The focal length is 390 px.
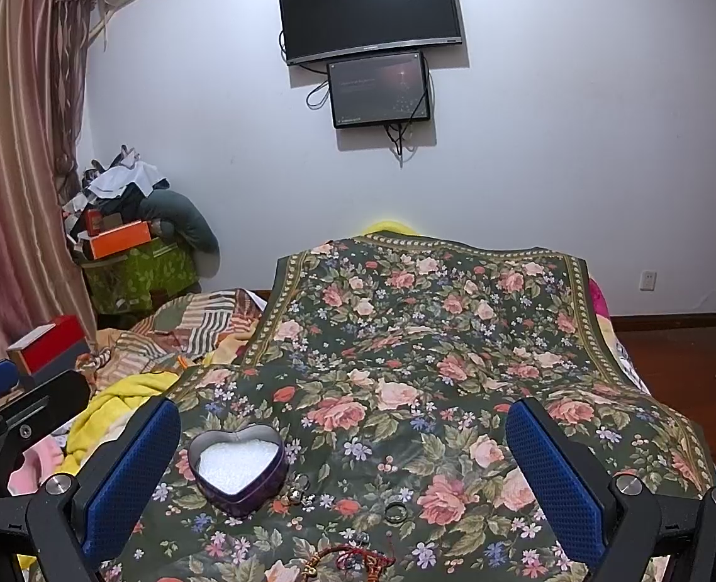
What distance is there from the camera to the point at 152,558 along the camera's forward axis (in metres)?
0.242

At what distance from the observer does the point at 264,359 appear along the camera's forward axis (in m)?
0.681

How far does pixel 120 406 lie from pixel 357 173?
1326mm

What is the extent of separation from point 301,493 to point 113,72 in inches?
92.08

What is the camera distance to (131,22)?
1.499 m

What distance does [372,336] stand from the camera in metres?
0.739

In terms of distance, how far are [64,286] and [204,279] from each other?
2.504 ft

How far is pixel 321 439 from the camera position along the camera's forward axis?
15.00 inches

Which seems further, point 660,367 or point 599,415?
point 660,367

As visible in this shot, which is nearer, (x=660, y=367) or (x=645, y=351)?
(x=660, y=367)

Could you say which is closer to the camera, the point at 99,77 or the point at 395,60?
the point at 395,60

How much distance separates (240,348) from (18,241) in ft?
4.811

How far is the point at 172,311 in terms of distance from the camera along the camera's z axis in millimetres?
1234

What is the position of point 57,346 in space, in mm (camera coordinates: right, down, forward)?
(-990, 183, 998)

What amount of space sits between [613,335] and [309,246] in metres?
1.347

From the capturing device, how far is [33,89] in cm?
127.0

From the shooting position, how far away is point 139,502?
0.076 meters

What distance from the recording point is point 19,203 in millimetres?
1293

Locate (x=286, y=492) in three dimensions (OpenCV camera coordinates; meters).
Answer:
(-0.068, 0.197, 0.341)

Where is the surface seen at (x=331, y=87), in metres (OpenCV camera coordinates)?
(-0.100, -0.817, 1.414)

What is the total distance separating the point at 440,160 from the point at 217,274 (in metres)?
1.238

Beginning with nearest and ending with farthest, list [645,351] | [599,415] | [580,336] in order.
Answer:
[599,415]
[580,336]
[645,351]

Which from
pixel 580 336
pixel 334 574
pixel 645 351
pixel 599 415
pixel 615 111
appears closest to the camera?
pixel 334 574
